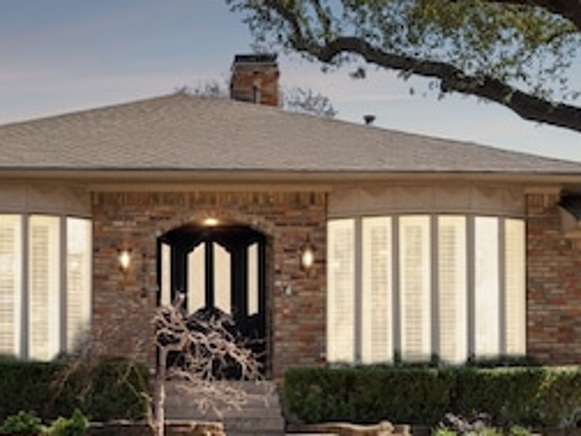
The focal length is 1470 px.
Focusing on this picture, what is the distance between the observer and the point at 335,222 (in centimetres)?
2326

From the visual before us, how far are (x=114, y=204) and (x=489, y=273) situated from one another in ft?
19.5

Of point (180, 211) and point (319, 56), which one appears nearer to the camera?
point (319, 56)

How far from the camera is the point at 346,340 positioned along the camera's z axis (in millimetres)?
23055

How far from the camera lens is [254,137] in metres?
24.4

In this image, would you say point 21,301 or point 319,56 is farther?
point 21,301

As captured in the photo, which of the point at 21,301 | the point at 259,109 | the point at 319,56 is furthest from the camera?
the point at 259,109

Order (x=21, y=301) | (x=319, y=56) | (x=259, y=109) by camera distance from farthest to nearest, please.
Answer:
(x=259, y=109) > (x=21, y=301) > (x=319, y=56)

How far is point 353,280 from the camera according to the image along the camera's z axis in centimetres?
2304

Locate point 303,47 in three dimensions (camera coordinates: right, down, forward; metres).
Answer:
(0.15, -2.05, 17.95)

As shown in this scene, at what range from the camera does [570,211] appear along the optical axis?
925 inches

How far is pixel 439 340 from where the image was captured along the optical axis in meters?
22.6

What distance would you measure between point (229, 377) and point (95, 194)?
365 centimetres

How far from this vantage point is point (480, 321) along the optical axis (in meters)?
22.8

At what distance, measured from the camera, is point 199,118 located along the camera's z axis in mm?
25625

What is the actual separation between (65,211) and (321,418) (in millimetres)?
5178

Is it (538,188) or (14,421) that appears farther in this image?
(538,188)

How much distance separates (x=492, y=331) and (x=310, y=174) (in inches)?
148

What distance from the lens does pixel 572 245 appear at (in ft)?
77.7

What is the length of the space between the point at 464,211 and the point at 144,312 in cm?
516

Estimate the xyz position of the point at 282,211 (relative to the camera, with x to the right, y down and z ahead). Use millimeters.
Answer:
(-131, -106, 23308)

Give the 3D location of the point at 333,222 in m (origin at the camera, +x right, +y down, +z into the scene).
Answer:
(0.67, 0.08, 23.29)

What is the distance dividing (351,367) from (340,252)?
92.1 inches
